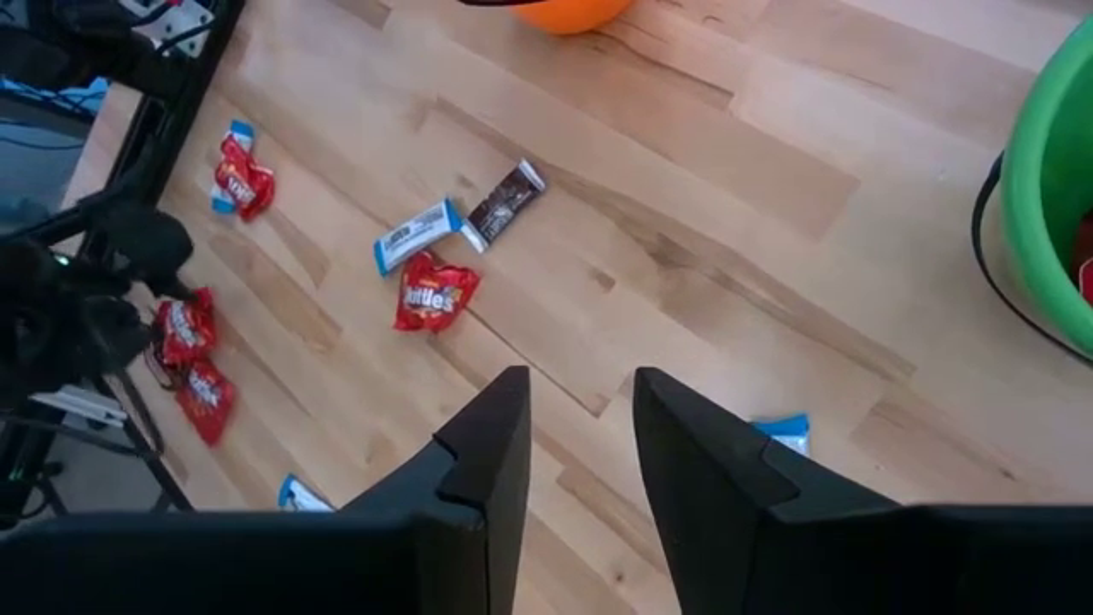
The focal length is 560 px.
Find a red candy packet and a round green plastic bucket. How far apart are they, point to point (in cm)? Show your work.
Red candy packet: at (438, 287), depth ≈ 43.0 cm
Round green plastic bucket: at (1042, 255), depth ≈ 18.3 cm
Gap across the image ≈ 24.8 cm
Depth gap = 43.0 − 18.3 = 24.7 cm
Distance = √(gap across the image² + depth gap²) = √(24.8² + 24.7²) = 35.0 cm
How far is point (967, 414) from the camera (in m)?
0.298
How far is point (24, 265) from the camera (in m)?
0.414
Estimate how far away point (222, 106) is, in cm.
60.0
